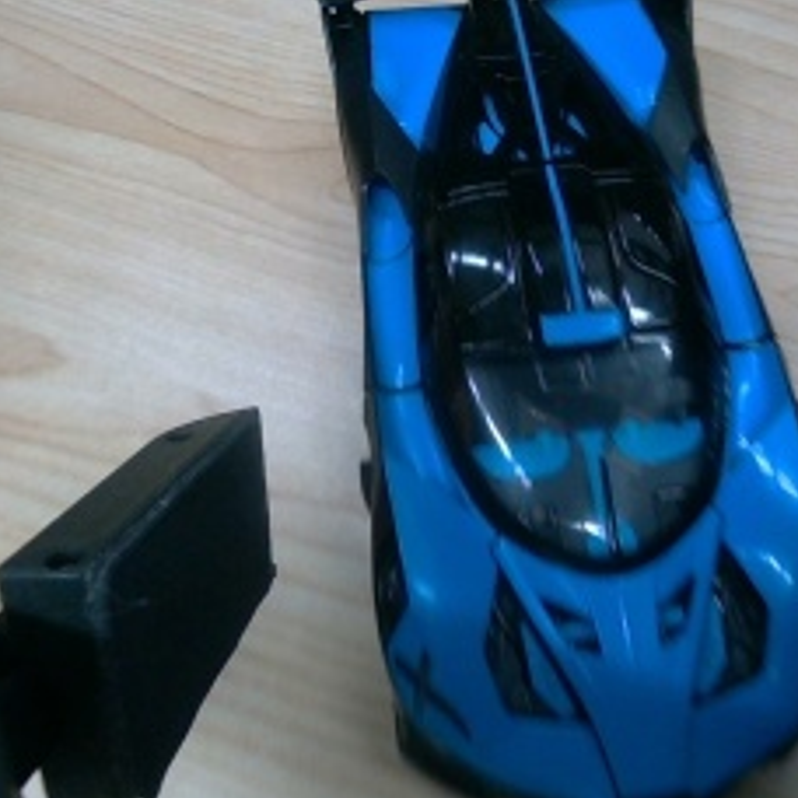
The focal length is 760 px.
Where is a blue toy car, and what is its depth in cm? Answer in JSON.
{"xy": [617, 579], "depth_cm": 10.2}
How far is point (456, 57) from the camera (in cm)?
13.3
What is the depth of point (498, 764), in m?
0.10
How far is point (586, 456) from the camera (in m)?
0.11
